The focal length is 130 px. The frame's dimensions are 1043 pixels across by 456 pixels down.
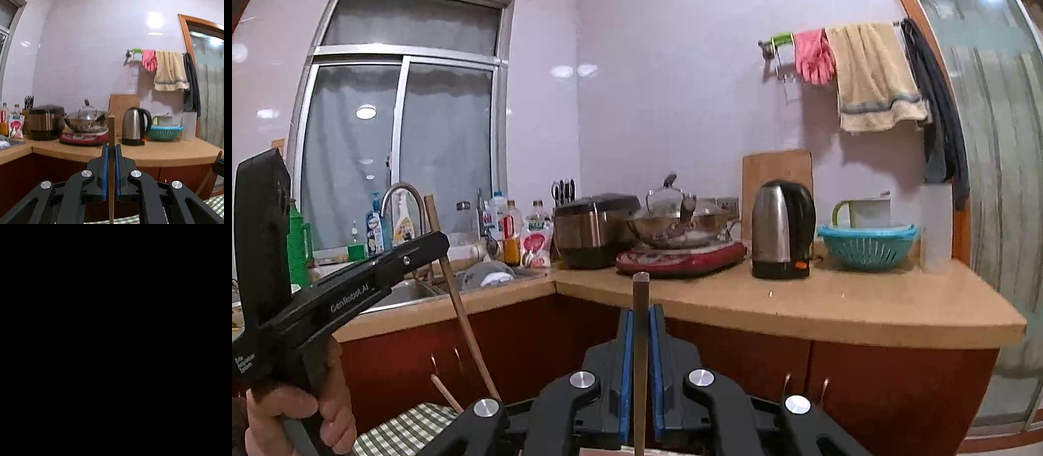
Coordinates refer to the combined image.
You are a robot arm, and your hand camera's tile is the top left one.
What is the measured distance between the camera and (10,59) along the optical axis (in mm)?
935

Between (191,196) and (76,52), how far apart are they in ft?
4.587

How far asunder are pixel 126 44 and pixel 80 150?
1020mm

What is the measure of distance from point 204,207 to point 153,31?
54.89 inches

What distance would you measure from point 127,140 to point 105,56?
0.820 meters

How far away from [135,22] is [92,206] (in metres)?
1.592

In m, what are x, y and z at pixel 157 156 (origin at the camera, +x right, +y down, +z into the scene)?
(0.214, 0.207, 0.560)

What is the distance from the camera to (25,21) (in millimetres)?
980

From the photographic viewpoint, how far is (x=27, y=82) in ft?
4.032

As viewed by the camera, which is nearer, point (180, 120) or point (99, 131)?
point (99, 131)

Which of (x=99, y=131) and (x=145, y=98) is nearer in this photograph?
(x=99, y=131)

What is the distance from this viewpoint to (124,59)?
1133 millimetres

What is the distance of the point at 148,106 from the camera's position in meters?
1.095

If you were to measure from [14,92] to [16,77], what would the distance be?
0.159 m

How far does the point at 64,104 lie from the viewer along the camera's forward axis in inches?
48.44

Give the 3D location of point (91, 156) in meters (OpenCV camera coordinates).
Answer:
(-0.095, 0.208, 0.585)

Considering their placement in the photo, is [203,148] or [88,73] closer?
[203,148]

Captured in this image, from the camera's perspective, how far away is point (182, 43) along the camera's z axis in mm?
1025

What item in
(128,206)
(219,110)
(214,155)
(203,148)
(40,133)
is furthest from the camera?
(219,110)

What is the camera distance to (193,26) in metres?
1.092

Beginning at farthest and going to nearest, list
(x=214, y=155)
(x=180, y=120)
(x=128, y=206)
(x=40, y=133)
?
(x=180, y=120), (x=40, y=133), (x=128, y=206), (x=214, y=155)

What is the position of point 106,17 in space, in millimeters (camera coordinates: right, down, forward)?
(-61, -1037, 1166)

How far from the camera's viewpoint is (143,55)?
994mm
